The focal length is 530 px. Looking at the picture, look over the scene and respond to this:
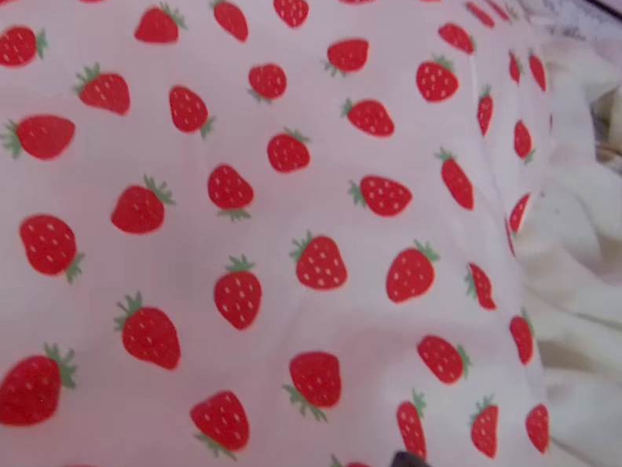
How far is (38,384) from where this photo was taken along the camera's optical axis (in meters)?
0.127

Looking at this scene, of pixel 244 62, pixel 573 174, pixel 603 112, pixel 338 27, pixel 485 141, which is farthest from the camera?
pixel 603 112

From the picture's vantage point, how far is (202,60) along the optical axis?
183mm

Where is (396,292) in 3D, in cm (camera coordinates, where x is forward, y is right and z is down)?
(19.3, 2.4, 1.7)

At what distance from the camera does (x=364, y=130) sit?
20.5 centimetres

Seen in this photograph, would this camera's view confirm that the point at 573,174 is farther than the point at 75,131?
Yes

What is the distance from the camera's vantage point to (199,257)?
0.165 m

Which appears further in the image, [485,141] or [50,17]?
[485,141]

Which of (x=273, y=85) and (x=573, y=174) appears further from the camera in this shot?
(x=573, y=174)

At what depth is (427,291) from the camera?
0.199 m

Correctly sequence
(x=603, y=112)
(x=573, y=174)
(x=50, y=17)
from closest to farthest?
(x=50, y=17) < (x=573, y=174) < (x=603, y=112)

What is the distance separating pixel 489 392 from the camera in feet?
0.669

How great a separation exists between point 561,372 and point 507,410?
0.100 meters

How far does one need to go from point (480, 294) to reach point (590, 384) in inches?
4.40

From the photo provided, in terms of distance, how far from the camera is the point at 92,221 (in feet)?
0.481

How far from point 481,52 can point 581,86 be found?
0.155m

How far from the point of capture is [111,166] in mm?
154

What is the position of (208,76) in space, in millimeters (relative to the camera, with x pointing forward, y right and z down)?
(183, -36, -52)

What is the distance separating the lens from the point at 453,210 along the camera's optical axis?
0.214m

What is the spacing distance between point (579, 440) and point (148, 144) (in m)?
0.230

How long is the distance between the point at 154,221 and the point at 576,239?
9.56 inches

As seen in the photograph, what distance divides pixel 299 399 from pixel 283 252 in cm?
4.1

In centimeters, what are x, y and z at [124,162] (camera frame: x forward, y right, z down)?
(15.7, -5.8, -2.0)
